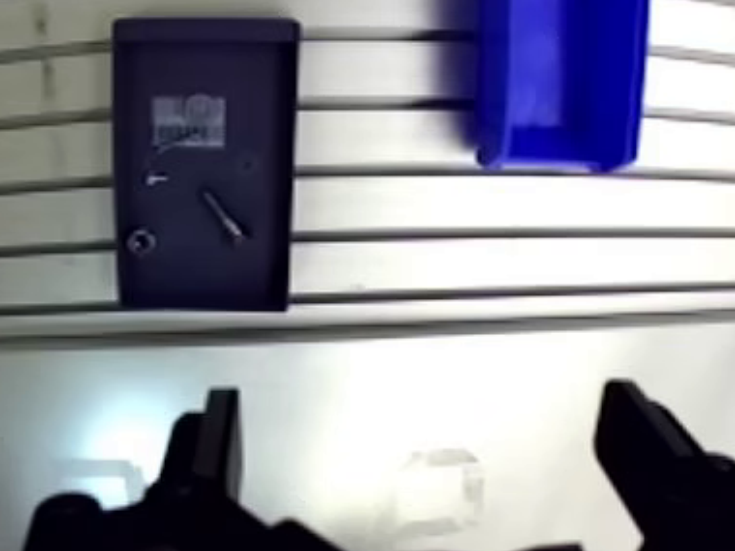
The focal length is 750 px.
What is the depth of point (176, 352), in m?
0.573
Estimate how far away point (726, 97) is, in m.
0.514
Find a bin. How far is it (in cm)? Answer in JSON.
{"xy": [563, 145], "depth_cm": 50.7}
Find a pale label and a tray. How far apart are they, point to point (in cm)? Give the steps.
Pale label: at (186, 126), depth ≈ 51.1 cm
Tray: at (258, 275), depth ≈ 55.6 cm
Offset in the image plane ≈ 11.5 cm
Depth offset = 55.6 - 51.1 = 4.5 cm
Total distance = √(offset in the image plane² + depth offset²) = √(11.5² + 4.5²) = 12.3 cm
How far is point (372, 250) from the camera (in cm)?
55.9
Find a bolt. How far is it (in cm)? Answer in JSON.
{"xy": [227, 213], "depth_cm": 53.1}
